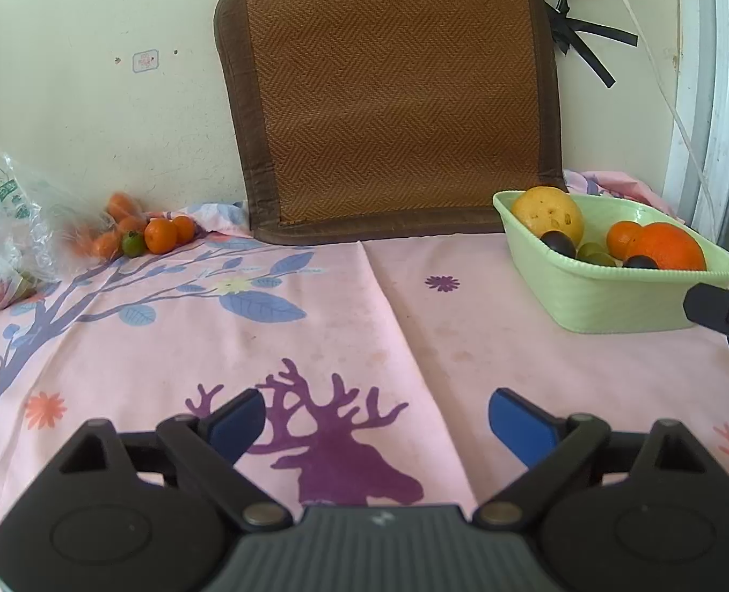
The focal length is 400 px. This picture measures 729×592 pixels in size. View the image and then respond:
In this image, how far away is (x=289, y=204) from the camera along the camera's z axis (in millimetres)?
443

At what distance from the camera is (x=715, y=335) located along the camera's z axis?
8.12 inches

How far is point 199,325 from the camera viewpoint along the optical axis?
0.25 meters

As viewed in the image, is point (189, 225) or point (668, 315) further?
point (189, 225)

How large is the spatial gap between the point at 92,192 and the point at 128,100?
0.12 m

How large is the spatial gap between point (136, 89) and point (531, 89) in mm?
463

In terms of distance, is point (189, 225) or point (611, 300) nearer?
point (611, 300)

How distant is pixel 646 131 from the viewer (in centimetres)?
45.8

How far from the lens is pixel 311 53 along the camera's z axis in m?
0.37

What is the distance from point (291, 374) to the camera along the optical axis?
20.5 cm

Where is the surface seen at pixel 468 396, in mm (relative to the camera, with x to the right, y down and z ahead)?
(51, 49, 186)

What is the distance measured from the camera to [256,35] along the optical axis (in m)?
0.35

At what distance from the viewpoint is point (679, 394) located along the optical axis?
0.17 m

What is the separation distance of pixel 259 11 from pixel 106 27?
0.635ft

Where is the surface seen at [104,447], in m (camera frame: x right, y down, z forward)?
(-0.060, 0.034, 0.073)

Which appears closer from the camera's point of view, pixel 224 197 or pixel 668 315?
pixel 668 315

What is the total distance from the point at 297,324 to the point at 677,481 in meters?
0.22

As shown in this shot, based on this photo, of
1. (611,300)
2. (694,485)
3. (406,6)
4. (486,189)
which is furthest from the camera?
(486,189)

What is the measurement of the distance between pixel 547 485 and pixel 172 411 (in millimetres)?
178

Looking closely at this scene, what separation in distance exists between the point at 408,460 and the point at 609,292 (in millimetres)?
144

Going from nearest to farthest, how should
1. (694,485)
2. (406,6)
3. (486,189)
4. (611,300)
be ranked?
(694,485)
(611,300)
(406,6)
(486,189)

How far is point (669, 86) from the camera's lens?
421 millimetres

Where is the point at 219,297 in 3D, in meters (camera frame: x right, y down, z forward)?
(-0.107, 0.001, 0.282)
